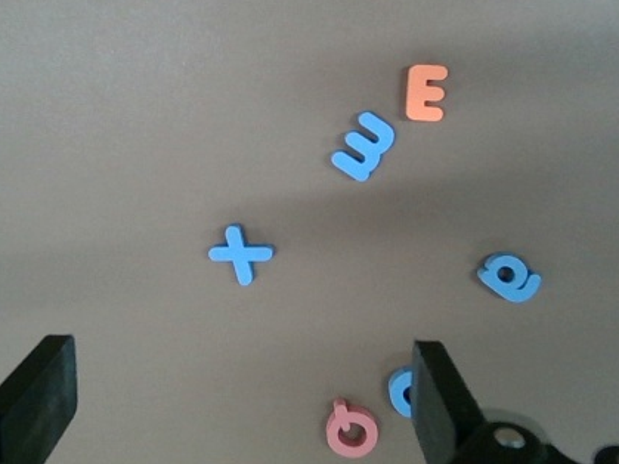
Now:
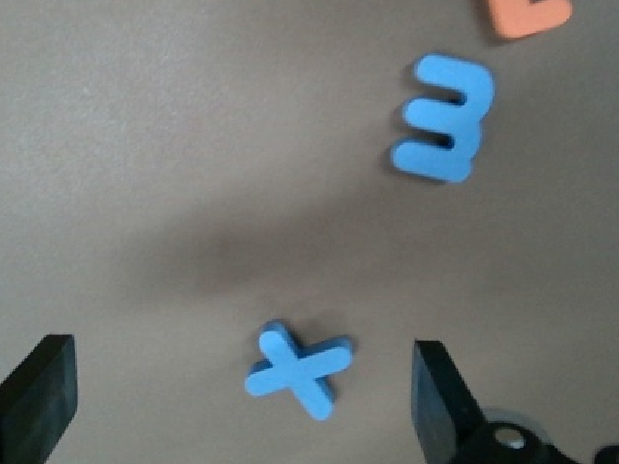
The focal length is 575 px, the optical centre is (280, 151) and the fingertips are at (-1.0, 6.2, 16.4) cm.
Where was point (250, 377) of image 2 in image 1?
[213, 249]
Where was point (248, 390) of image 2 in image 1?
[209, 256]
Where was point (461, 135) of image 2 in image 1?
[369, 157]
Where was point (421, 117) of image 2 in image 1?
[353, 142]
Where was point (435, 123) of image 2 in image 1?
[358, 147]
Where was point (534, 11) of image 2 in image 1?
[425, 109]
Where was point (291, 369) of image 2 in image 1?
[237, 252]
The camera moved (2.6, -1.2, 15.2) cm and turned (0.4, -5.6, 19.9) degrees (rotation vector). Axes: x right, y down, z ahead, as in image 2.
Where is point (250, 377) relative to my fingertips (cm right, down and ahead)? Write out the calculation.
Same point in image 1: (213, 249)
Lens distortion: small
Without the rotation = (213, 249) rotated by (-0.4, 5.6, -19.9) degrees = (306, 260)
Parallax in y = 260 - 377 = -117 px
Pixels from centre = 260 - 151 = 109 px
Depth = (focal length * move down - pixels from centre * move ahead) / parallax = (575 * (-1.2) - 109 * 15.2) / (-117) = (-690 - 1656.8) / (-117) = -2346.8 / (-117) = 20.1 cm
Right of the camera = (x - centre x) * depth / focal length = (250 - 280) * 20.1 / 575 = -1.0 cm
Down from the camera = (y - centre y) * depth / focal length = (377 - 151) * 20.1 / 575 = 7.9 cm
From the fingertips = (right, down, depth) - fingertips = (-1.0, 7.9, 20.1) - (-1.0, 6.2, 16.4) = (0.0, 1.7, 3.7) cm
Between the fingers? no
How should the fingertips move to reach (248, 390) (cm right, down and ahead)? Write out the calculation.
Same point in image 1: (209, 256)
Lens distortion: small
Without the rotation = (209, 256) rotated by (-0.4, 5.6, -19.9) degrees = (305, 268)
Parallax in y = 268 - 390 = -122 px
Pixels from centre = 268 - 151 = 117 px
Depth = (focal length * move down - pixels from centre * move ahead) / parallax = (575 * (-1.2) - 117 * 15.2) / (-122) = (-690 - 1778.4) / (-122) = -2468.4 / (-122) = 20.2 cm
Right of the camera = (x - centre x) * depth / focal length = (248 - 280) * 20.2 / 575 = -1.1 cm
Down from the camera = (y - centre y) * depth / focal length = (390 - 151) * 20.2 / 575 = 8.4 cm
From the fingertips = (right, down, depth) - fingertips = (-1.1, 8.4, 20.2) - (-1.0, 6.2, 16.4) = (-0.1, 2.2, 3.8) cm
Between the fingers? no
